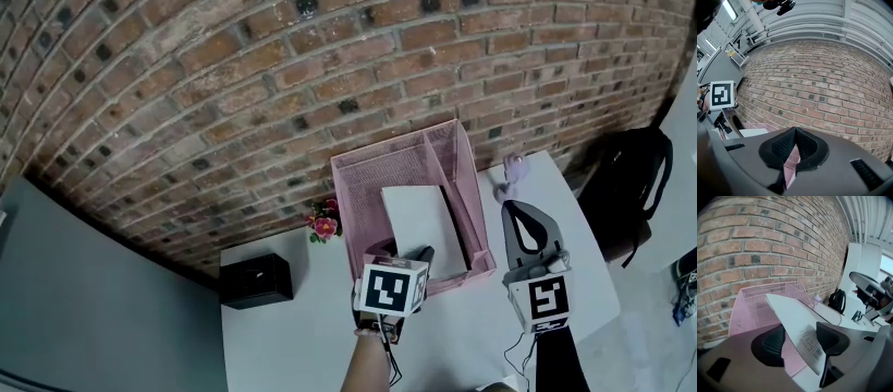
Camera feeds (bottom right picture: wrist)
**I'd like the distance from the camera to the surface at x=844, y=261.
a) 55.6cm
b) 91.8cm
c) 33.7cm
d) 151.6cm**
b

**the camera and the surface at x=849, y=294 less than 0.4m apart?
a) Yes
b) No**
b

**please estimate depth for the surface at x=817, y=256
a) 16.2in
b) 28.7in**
a

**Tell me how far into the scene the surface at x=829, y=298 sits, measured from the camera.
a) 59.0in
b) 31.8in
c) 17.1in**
b

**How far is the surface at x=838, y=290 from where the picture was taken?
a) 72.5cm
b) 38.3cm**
a

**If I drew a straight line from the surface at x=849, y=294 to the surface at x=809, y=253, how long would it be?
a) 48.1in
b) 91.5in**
a

